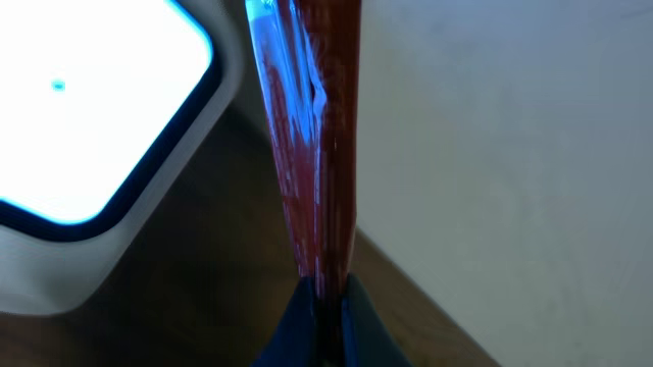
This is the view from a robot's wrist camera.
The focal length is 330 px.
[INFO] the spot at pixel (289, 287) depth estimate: 243 millimetres
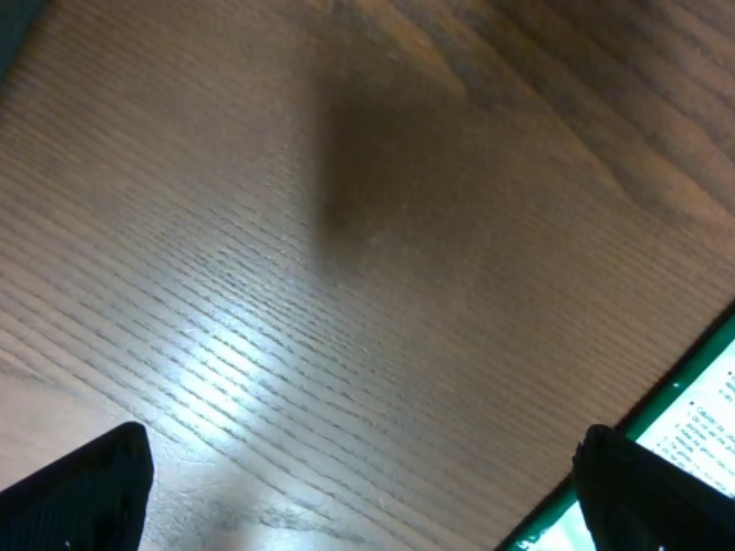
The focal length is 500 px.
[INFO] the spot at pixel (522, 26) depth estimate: 182 millimetres
